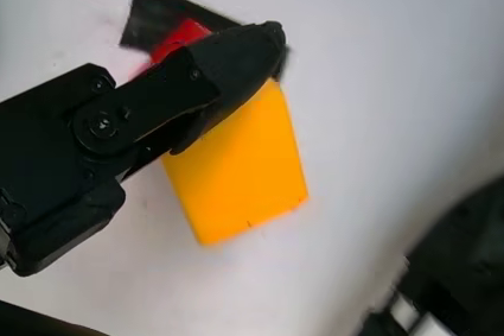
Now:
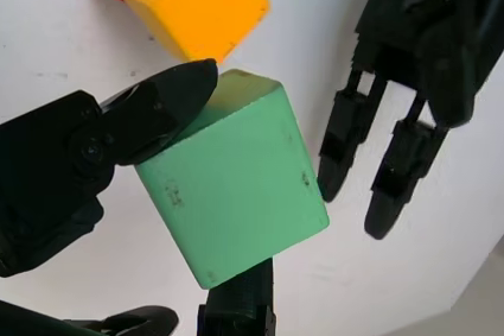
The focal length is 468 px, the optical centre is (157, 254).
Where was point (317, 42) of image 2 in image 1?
[359, 237]
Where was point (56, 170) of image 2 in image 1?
on the gripper
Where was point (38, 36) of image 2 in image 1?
hidden
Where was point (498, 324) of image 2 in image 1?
out of view
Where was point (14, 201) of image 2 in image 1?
on the gripper
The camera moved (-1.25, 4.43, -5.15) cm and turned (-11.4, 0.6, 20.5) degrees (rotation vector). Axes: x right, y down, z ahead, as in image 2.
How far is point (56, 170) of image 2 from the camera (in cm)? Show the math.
In image 1: it moves with the camera, so can't triangulate
Estimated depth ≈ 8.7 cm
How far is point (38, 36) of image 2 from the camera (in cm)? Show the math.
In image 1: hidden, so can't triangulate
Estimated depth ≈ 28.1 cm
